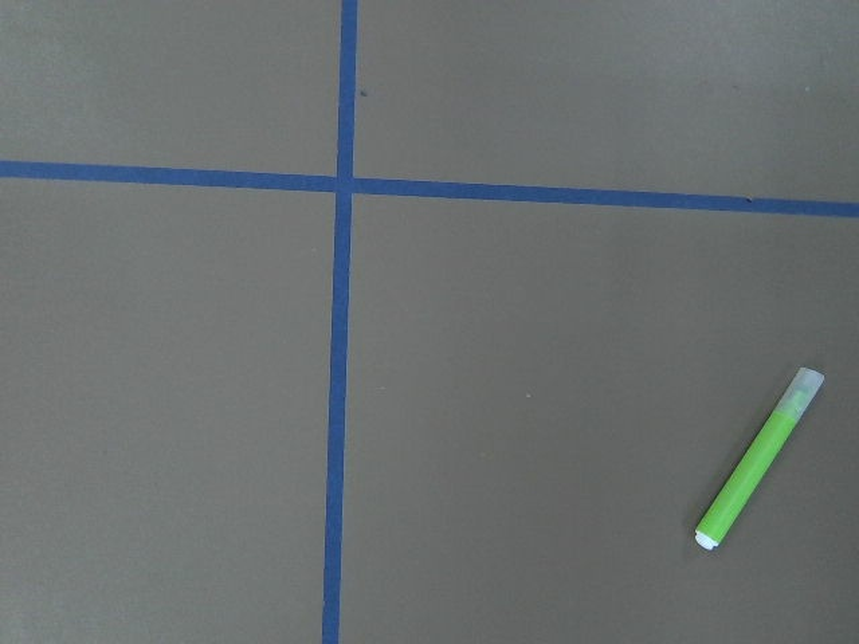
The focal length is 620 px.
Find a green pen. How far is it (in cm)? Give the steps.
Position in the image: (761, 460)
Opposite edges: (701, 547), (814, 371)
Size in the image = √((814 - 701)² + (547 - 371)²) = 209 px
True size ≈ 13.5 cm
Depth = focal length · true size / size in the image = 620 · 13.5 / 209 = 40.0 cm
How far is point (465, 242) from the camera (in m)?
0.395
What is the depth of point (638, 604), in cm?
39.6
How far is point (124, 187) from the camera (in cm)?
37.7
